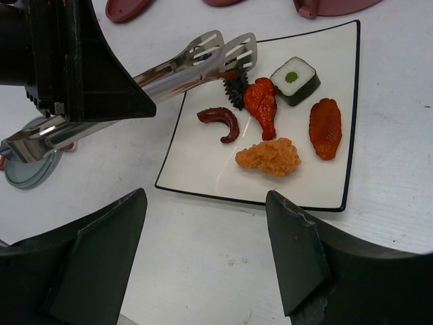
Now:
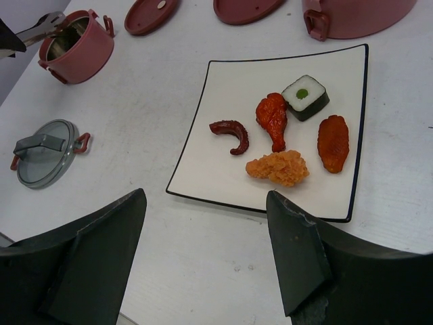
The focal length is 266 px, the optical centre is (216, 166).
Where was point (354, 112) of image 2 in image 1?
[347, 95]
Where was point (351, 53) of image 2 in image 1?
[342, 30]
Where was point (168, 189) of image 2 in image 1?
[157, 183]
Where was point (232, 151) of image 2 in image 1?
[222, 139]
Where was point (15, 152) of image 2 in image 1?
[1, 152]
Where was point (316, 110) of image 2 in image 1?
[307, 94]
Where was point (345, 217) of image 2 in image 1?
[339, 206]
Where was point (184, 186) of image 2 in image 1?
[174, 180]
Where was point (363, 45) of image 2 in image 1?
[355, 22]
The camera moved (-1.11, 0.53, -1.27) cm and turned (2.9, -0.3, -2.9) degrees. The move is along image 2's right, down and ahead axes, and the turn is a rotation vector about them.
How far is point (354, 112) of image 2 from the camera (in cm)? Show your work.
In image 1: (347, 95)
Lens distortion: small
Without the rotation = (347, 95) rotated by (-2.9, 0.3, 2.9) degrees = (350, 116)
Disparity in x = 350 − 354 = -4 px, too small to triangulate
Depth by eye ≈ 29.9 cm
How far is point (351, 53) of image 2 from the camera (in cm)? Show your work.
In image 1: (342, 30)
Lens distortion: small
Without the rotation = (342, 30) rotated by (-2.9, 0.3, 2.9) degrees = (347, 53)
Disparity in x = 347 − 351 = -4 px, too small to triangulate
Depth by eye ≈ 33.4 cm
